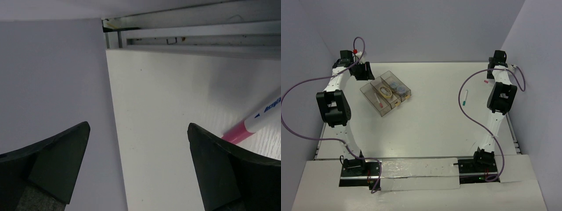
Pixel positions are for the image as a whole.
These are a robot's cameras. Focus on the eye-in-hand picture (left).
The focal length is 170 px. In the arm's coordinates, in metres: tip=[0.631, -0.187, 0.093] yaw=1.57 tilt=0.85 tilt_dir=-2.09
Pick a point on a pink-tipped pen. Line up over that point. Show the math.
Pink-tipped pen: at (252, 125)
Spot straight below the gripper: (178, 103)
Gap right in the picture: about 0.071 m
Gap up in the picture: about 0.003 m
Picture right, in the arm's axes = (cos(yaw), sin(yaw)) = (cos(1.57), sin(1.57)) = (0.001, 1.000)
Picture up, in the arm's axes = (-sin(yaw), cos(yaw)) = (-1.000, 0.001)
Move = gap right * picture right + gap up * picture up = 0.071 * (0.001, 1.000) + 0.003 * (-1.000, 0.001) = (-0.003, 0.071) m
Goal = tip + move = (0.631, -0.187) + (-0.003, 0.071) = (0.628, -0.116) m
Length of the move = sqrt((-0.003)^2 + 0.071^2) = 0.071 m
Lined up before the move (within 0.02 m)? 0.071 >= 0.02, so no
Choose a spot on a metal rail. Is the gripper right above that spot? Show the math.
Metal rail: at (193, 37)
Spot straight below the gripper: (178, 103)
Gap right in the picture: about -0.004 m
Gap up in the picture: about 0.064 m
Picture right, in the arm's axes = (cos(yaw), sin(yaw)) = (cos(1.57), sin(1.57)) = (0.001, 1.000)
Picture up, in the arm's axes = (-sin(yaw), cos(yaw)) = (-1.000, 0.001)
Move = gap right * picture right + gap up * picture up = -0.004 * (0.001, 1.000) + 0.064 * (-1.000, 0.001) = (-0.064, -0.004) m
Goal = tip + move = (0.631, -0.187) + (-0.064, -0.004) = (0.567, -0.191) m
Length of the move = sqrt((-0.064)^2 + (-0.004)^2) = 0.064 m
Lined up (within 0.02 m)? 0.064 >= 0.02, so no
